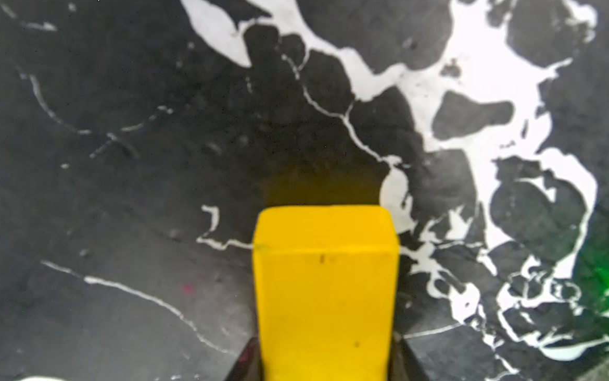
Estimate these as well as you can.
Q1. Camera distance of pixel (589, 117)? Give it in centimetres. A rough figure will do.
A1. 7cm

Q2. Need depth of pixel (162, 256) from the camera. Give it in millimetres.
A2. 93mm

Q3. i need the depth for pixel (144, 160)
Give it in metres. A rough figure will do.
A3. 0.08m

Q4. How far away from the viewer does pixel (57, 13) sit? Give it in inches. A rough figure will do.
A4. 3in

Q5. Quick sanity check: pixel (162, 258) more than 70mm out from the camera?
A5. yes

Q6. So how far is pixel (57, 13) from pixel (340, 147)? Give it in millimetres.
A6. 60mm

